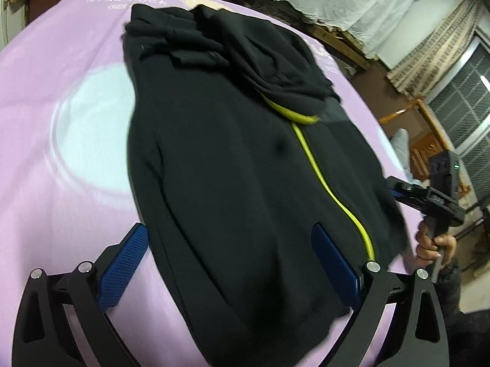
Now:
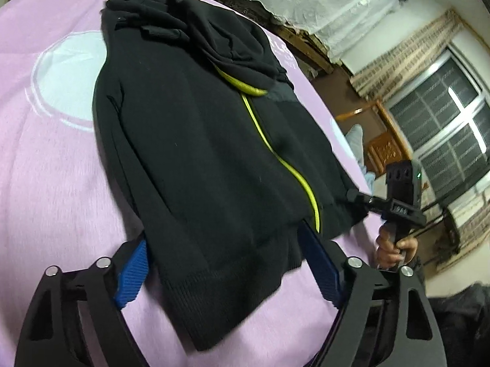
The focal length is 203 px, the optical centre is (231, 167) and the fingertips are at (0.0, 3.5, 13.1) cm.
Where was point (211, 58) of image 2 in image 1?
[257, 87]
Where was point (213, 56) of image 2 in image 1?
[259, 85]
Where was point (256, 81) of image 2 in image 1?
[309, 107]
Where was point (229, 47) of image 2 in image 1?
[274, 69]
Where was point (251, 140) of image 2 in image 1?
[307, 183]
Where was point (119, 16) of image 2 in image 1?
[144, 44]
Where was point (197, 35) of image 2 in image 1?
[237, 59]
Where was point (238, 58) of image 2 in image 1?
[287, 84]
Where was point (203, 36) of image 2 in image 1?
[244, 59]
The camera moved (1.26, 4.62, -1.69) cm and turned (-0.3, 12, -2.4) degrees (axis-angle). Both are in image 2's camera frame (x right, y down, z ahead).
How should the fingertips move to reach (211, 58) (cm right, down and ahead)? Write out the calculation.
Same point in image 1: (257, 87)
Lens distortion: too large to triangulate
Depth by eye ≈ 21.7 cm
Right of the camera ≈ -2.4 cm
Down from the camera ≈ -13.0 cm
From the fingertips = (right, down, depth) − fingertips = (-2.4, -13.0, 21.7) − (0.0, 3.5, 13.1) = (-2.4, -16.5, 8.6) cm
Between the fingers? no
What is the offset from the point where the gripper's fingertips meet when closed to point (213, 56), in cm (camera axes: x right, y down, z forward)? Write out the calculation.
Same point in image 1: (259, 85)
Lens distortion: too large to triangulate
Depth by eye ≈ 21.9 cm
Right of the camera ≈ -2.2 cm
Down from the camera ≈ -13.3 cm
From the fingertips = (right, down, depth) − fingertips = (-2.2, -13.3, 21.9) − (0.0, 3.5, 13.1) = (-2.2, -16.8, 8.8) cm
Between the fingers? no
